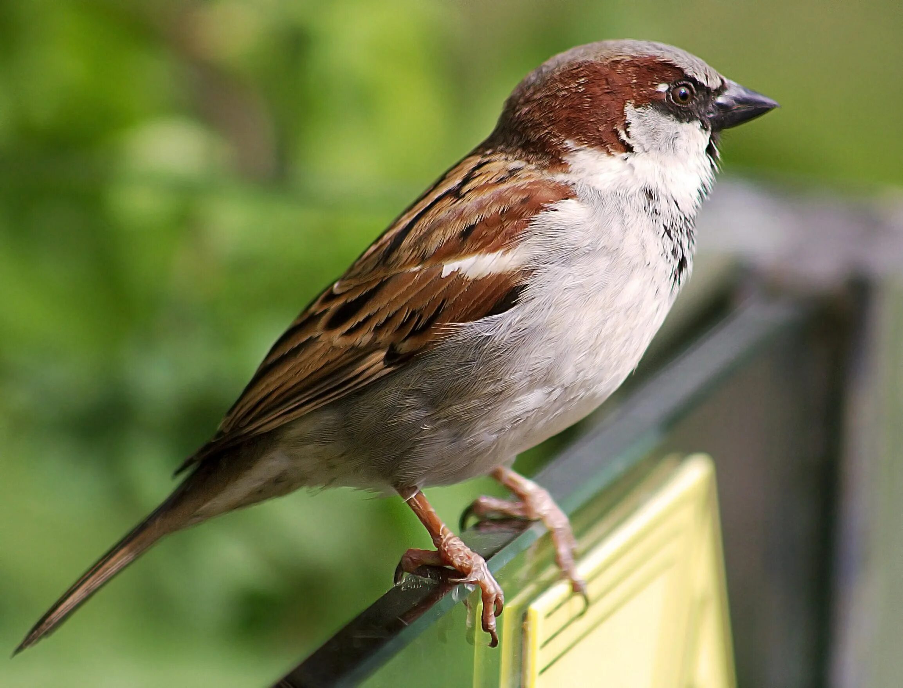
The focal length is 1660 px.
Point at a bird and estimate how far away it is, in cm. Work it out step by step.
Location: (477, 316)
Edge pixels: (22, 647), (726, 78)
Size in the image = sqrt((726 - 22)^2 + (647 - 78)^2) = 905 px
True size ≈ 14.3 cm
Depth = focal length * true size / size in the image = 1660 * 14.3 / 905 = 26.2 cm
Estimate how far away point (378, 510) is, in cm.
34.4
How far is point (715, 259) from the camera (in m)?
0.35
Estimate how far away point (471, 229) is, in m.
0.26
